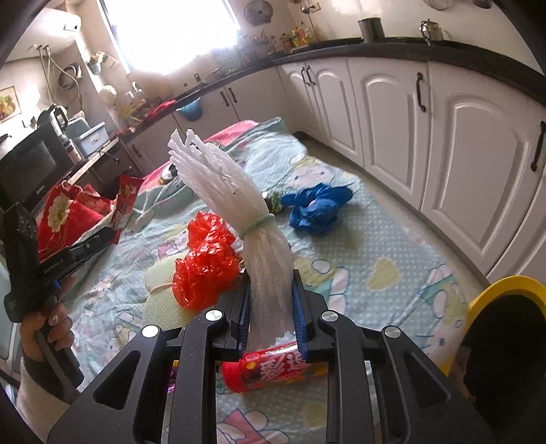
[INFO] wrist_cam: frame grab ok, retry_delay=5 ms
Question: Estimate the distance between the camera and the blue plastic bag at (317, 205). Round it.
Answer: 0.23 meters.

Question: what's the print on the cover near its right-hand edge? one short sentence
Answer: It has a floral print along that edge.

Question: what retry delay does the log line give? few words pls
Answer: 5 ms

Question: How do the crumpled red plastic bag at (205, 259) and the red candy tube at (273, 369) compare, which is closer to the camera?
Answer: The red candy tube.

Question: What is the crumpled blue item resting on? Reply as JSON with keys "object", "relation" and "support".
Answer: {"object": "crumpled blue item", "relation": "on", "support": "light printed cover"}

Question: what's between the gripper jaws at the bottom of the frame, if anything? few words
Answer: a white and grey striped item

